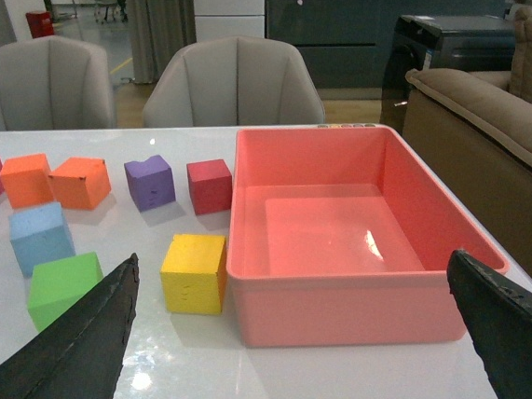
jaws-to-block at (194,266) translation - Left: 6.4 cm, down: 20.1 cm, forward: 21.2 cm.
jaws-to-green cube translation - Left: 19.3 cm, down: 20.1 cm, forward: 18.8 cm.
